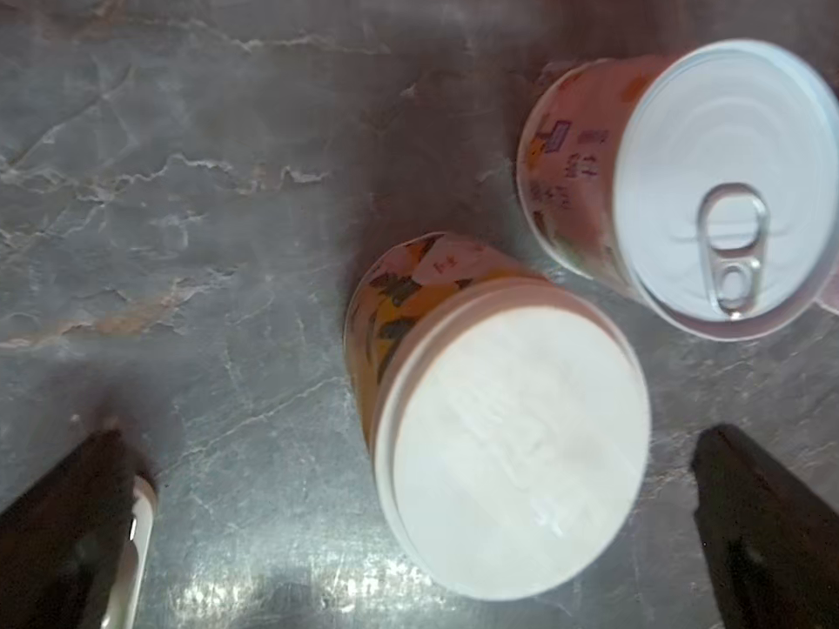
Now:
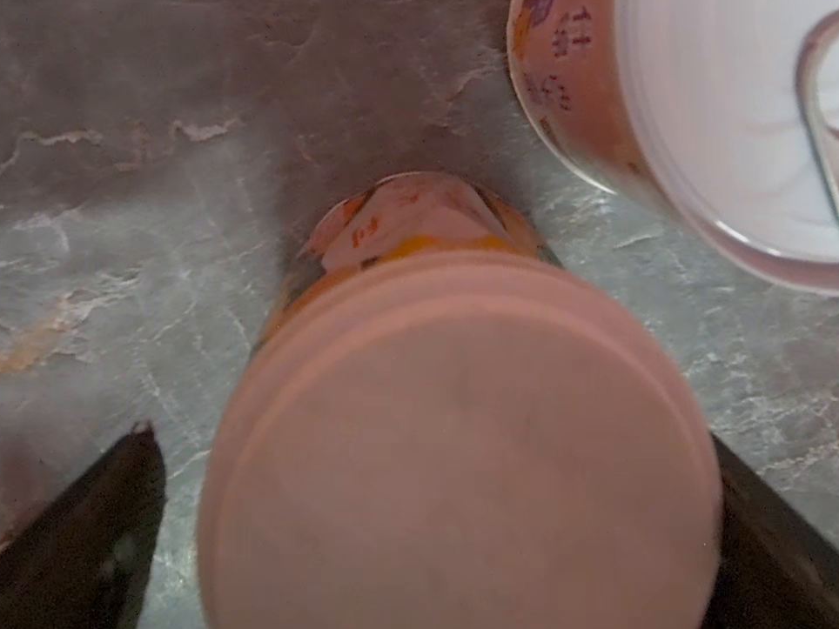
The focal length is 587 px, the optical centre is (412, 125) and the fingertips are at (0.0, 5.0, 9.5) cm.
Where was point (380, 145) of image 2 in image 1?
[424, 209]
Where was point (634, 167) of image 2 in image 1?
[609, 250]
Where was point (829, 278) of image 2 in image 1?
[702, 328]
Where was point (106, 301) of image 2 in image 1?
[206, 289]
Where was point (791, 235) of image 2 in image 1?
[685, 301]
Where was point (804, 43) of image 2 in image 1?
[703, 198]
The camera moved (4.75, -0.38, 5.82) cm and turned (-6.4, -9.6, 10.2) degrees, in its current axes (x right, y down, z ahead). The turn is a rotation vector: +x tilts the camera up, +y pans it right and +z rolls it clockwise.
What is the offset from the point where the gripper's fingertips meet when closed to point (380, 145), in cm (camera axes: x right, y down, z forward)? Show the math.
Match in image 1: (424, 209)
Lens distortion: small
With the camera's turn undone = (424, 209) rotated by (6.4, 9.6, -10.2) degrees = (532, 132)
Parallax in x = 532 − 380 = 152 px
Pixels from centre = 532 − 412 = 120 px
Depth = (focal length × move right − pixels from centre × move ahead) / parallax = (587 × 4.75 − 120 × 5.82) / 152 = (2788.25 − 698.4) / 152 = 2089.85 / 152 = 13.7 cm
Right of the camera = (x − centre x) × depth / focal length = (380 − 412) × 13.7 / 587 = -0.7 cm
Down from the camera = (y − centre y) × depth / focal length = (145 − 125) × 13.7 / 587 = 0.5 cm
From the fingertips = (right, down, depth) − fingertips = (-0.7, 0.5, 13.7) − (0.0, 5.0, 9.5) = (-0.7, -4.5, 4.2) cm
Between the fingers? no
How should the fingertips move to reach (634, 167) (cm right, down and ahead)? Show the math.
Match in image 1: (609, 250)
Lens distortion: small
With the camera's turn undone = (609, 250) rotated by (6.4, 9.6, -10.2) degrees = (737, 142)
Parallax in x = 737 − 634 = 103 px
Pixels from centre = 737 − 412 = 325 px
Depth = (focal length × move right − pixels from centre × move ahead) / parallax = (587 × 4.75 − 325 × 5.82) / 103 = (2788.25 − 1891.5) / 103 = 896.75 / 103 = 8.7 cm
Right of the camera = (x − centre x) × depth / focal length = (634 − 412) × 8.7 / 587 = 3.3 cm
Down from the camera = (y − centre y) × depth / focal length = (167 − 125) × 8.7 / 587 = 0.6 cm
From the fingertips = (right, down, depth) − fingertips = (3.3, 0.6, 8.7) − (0.0, 5.0, 9.5) = (3.3, -4.4, -0.8) cm
Between the fingers? no
